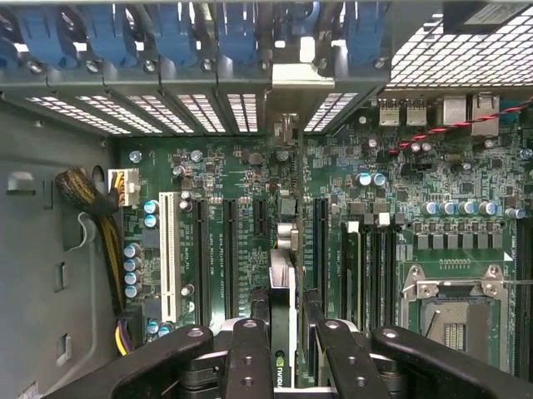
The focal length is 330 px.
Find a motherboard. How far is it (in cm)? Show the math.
Location: (404, 237)
Edge pixels: (123, 216), (520, 243)
Size in pixels = √((520 - 123)² + (243 - 216)²) = 398 px
True size ≈ 27.9 cm
Depth = focal length · true size / size in pixels = 330 · 27.9 / 398 = 23.1 cm
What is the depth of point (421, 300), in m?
0.23
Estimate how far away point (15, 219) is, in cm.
13.9
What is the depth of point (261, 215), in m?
0.22
